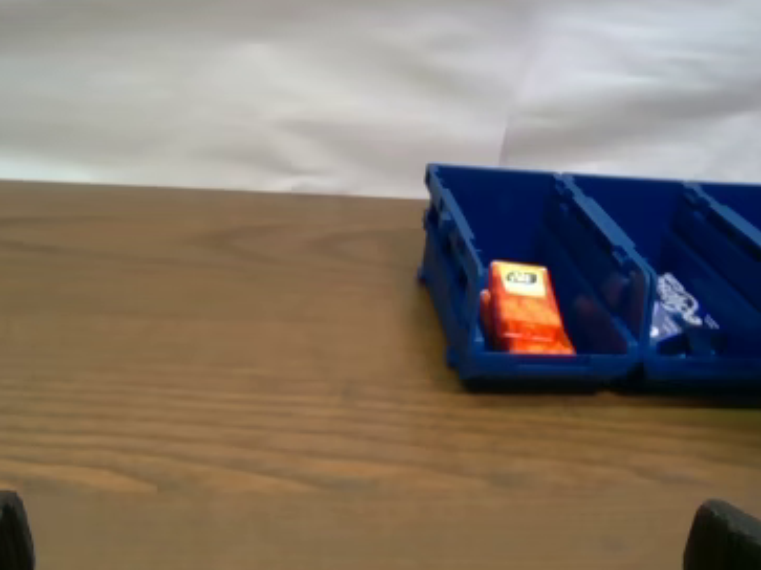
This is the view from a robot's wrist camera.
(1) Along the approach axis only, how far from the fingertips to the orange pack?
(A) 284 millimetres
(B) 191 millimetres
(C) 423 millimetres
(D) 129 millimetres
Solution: A
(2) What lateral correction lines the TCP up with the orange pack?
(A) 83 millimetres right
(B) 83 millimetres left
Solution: A
